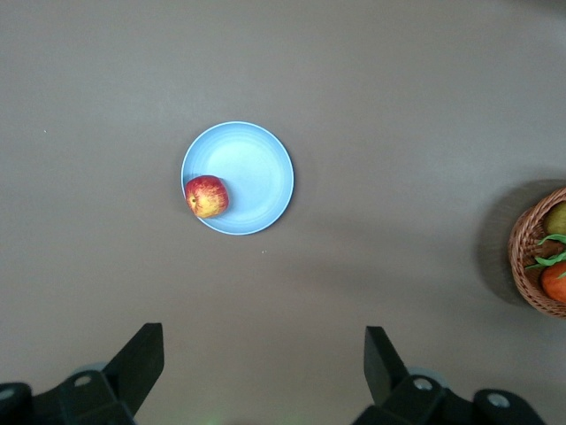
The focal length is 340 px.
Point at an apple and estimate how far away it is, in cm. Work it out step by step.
Location: (205, 190)
Opposite edges: (198, 176), (214, 215)
Size in pixels = sqrt((214 - 198)**2 + (215 - 176)**2) = 42 px
True size ~ 7.1 cm
Distance from the camera = focal length * true size / size in pixels = 340 * 7.1 / 42 = 57.5 cm
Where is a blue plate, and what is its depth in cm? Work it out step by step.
Location: (239, 152)
Opposite edges: (237, 121), (237, 234)
Size in pixels = 234 - 121 = 113 px
True size ~ 19.8 cm
Distance from the camera = focal length * true size / size in pixels = 340 * 19.8 / 113 = 59.6 cm
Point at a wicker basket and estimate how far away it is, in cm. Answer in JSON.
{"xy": [527, 232], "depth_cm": 57.2}
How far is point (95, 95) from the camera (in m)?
0.605
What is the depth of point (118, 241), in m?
0.642
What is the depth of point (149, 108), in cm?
60.7
